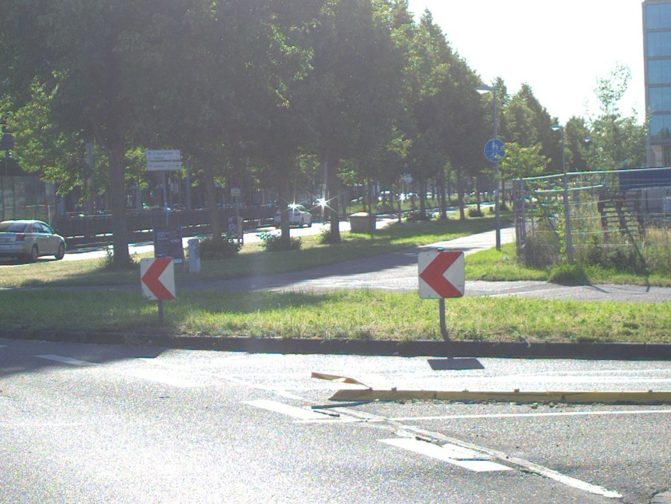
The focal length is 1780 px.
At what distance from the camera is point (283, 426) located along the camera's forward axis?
41.5ft

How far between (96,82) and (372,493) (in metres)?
33.4

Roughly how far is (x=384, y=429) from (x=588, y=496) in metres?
3.14

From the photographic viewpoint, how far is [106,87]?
4281 centimetres

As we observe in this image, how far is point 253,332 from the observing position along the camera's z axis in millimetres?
20332

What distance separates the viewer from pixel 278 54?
1694 inches

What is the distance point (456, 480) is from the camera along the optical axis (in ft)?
32.8

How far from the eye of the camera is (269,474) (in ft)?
33.4

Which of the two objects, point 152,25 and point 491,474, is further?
point 152,25

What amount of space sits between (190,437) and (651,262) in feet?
68.0

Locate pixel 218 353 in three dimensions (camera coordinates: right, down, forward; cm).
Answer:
(-129, 110, 1964)

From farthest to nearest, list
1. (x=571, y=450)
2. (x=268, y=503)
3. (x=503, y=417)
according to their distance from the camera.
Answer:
(x=503, y=417), (x=571, y=450), (x=268, y=503)

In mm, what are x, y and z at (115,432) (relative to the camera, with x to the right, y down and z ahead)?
(-1521, 1237, 12332)

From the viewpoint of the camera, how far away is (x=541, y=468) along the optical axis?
33.9 ft

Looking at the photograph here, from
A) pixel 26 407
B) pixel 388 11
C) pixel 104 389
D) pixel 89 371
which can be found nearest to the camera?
pixel 26 407

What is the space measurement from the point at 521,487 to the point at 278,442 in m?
2.35

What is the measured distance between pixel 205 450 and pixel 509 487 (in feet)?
7.87

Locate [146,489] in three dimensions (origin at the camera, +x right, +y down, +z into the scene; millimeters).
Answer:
(-1016, 1262, 9579)

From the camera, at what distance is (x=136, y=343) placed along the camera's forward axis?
20.9 m

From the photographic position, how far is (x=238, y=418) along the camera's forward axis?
43.1 ft

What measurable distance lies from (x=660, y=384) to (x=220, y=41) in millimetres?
27464

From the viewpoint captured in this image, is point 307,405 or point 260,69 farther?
point 260,69

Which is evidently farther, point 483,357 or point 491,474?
point 483,357
